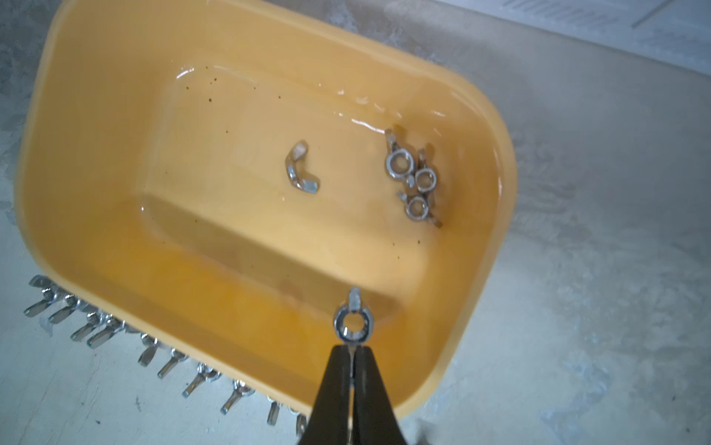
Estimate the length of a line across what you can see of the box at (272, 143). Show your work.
Actual size ≈ 16.5 cm
Endpoints: (190, 356), (320, 21)
Size in pixels = √((320 - 190)² + (356 - 21)²) = 359 px
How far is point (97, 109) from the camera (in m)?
0.16
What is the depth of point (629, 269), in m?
0.16
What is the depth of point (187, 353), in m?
0.13
